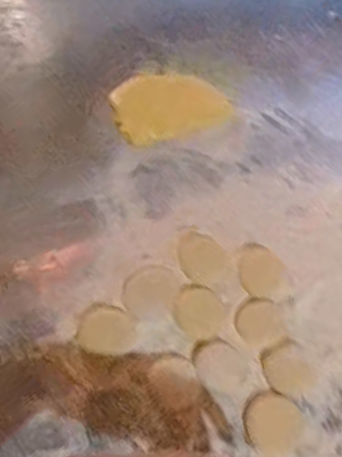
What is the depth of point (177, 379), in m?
0.547
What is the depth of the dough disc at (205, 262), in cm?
61.3
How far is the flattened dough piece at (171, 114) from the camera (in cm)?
72.3
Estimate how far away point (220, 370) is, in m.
0.548
